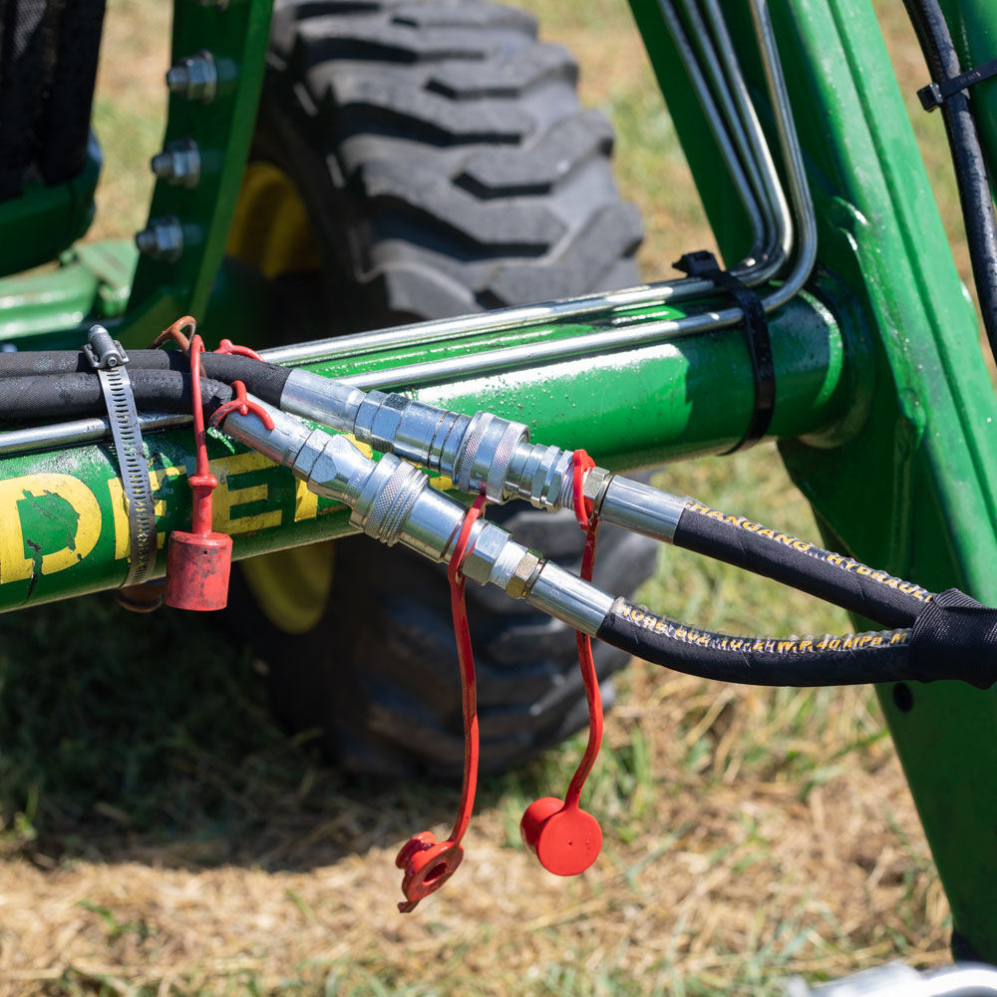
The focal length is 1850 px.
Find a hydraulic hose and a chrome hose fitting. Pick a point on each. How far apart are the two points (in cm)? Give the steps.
Hydraulic hose: pixel (758, 652), depth ≈ 87.7 cm
Chrome hose fitting: pixel (419, 515), depth ≈ 89.4 cm
Offset across the image ≈ 17.3 cm
Depth offset = 89.4 - 87.7 = 1.7 cm
Distance = √(offset across the image² + depth offset²) = √(17.3² + 1.7²) = 17.4 cm
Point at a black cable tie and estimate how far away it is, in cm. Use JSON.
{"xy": [755, 339], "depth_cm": 103.6}
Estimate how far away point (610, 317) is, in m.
1.05
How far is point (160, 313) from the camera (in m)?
1.34
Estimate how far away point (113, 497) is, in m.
0.90
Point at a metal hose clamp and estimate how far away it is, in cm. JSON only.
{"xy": [127, 451], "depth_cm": 90.4}
